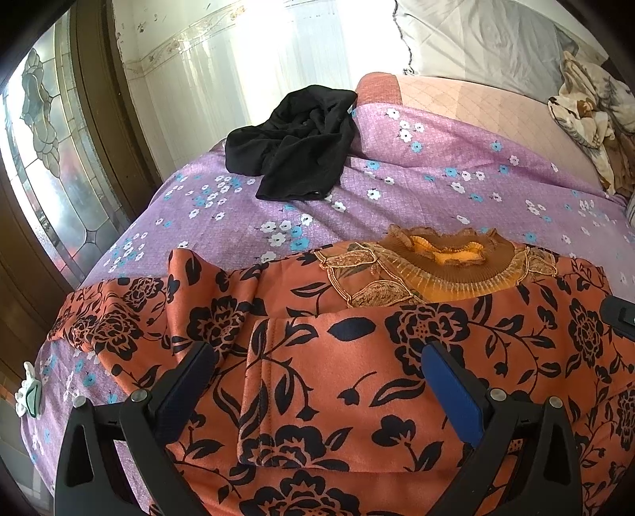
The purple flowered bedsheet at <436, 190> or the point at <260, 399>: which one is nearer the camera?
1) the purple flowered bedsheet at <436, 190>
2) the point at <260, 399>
2)
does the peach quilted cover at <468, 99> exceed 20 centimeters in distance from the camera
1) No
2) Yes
2)
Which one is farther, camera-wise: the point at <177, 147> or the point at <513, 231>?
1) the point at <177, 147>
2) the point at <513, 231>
1)
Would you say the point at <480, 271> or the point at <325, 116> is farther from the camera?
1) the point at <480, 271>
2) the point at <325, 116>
2)
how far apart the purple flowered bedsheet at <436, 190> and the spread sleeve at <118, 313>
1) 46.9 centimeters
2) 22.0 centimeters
1)
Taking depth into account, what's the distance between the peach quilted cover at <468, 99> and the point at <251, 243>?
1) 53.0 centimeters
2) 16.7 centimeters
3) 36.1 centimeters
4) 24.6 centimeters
1)
